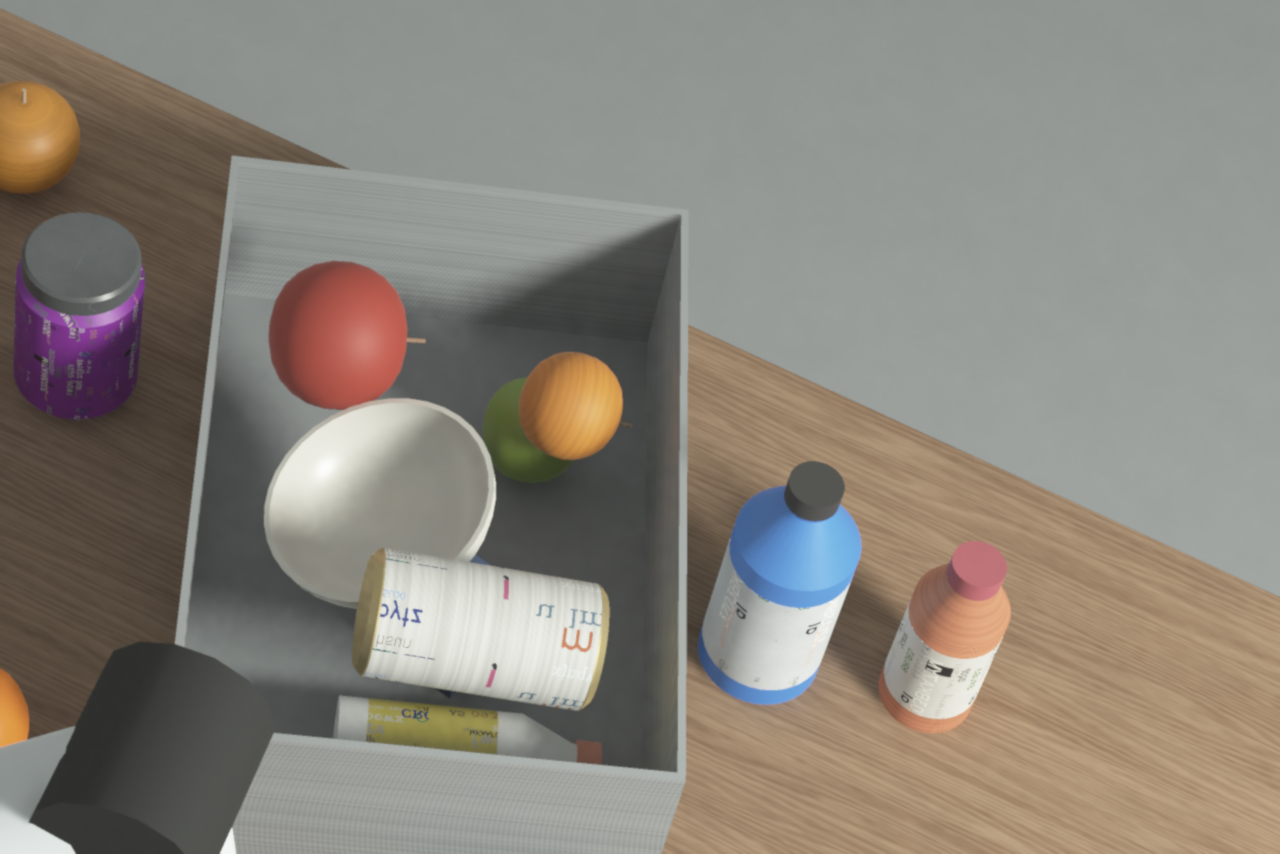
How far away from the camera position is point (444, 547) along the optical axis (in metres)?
1.80

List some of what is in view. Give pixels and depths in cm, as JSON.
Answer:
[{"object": "bottle", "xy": [780, 588], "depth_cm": 178.0}, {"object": "jar", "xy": [78, 316], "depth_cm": 183.4}]

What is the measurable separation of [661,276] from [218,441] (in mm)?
274

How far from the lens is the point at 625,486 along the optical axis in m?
1.94

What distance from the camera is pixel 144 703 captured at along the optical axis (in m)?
1.27

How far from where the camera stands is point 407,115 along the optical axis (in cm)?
325.2

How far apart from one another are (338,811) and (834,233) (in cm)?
162.0

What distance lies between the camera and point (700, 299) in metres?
3.17

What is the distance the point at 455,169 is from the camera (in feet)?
10.57

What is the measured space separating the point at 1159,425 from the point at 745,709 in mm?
1386

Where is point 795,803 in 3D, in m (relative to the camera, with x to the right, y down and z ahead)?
(0.085, 0.205, 1.831)

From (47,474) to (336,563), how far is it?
188 mm

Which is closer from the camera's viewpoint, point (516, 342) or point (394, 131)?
point (516, 342)

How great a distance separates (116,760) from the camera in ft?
4.12

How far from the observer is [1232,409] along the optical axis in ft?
10.49

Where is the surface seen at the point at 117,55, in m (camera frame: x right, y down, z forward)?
(-0.503, -0.357, 3.238)

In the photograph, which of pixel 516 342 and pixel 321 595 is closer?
pixel 321 595

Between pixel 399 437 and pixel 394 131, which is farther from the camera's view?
pixel 394 131
